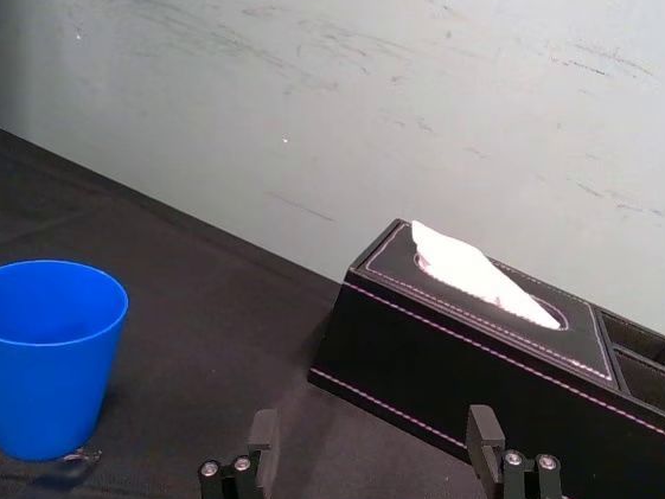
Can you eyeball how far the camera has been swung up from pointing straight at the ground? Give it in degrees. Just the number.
65
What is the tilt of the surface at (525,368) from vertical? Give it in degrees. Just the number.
3
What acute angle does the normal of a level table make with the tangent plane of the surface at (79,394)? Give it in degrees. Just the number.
7
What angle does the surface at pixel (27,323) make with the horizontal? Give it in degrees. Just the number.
75
